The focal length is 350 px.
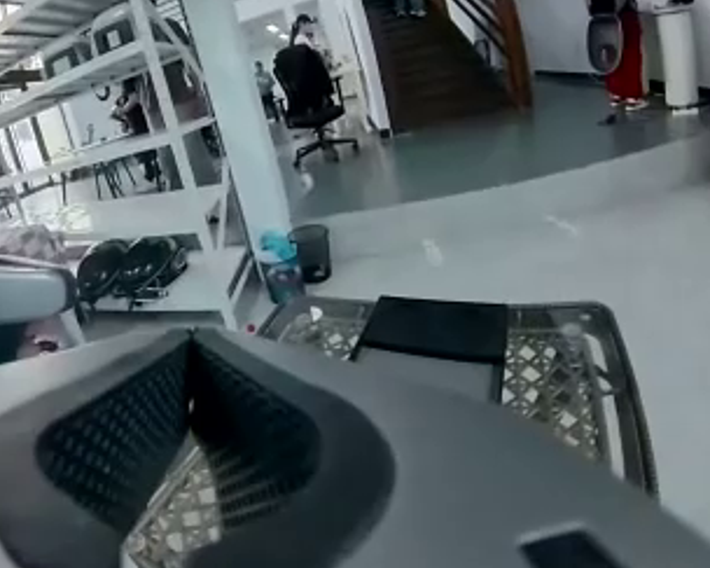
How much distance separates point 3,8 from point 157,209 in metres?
7.652

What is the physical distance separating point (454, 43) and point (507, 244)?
137.40 inches

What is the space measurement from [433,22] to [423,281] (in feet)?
14.346

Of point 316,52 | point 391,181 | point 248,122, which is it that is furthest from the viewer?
point 316,52

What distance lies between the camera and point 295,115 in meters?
3.172

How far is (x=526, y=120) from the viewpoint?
307.2 cm

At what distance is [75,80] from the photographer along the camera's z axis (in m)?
1.093

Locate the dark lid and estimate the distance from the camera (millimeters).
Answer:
(440, 328), 574 millimeters

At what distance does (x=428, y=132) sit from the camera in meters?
3.352

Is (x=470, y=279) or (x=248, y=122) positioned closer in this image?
(x=248, y=122)

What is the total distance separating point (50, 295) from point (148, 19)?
4.857ft

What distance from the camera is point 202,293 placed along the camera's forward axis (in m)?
1.779

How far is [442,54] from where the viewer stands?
4078 mm

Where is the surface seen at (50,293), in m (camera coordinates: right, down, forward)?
(-0.145, 0.016, 0.136)

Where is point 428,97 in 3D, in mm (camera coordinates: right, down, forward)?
(942, -1970, 3776)

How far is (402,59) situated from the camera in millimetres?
4118

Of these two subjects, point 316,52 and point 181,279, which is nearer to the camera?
point 181,279

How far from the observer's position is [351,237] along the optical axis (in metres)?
2.188
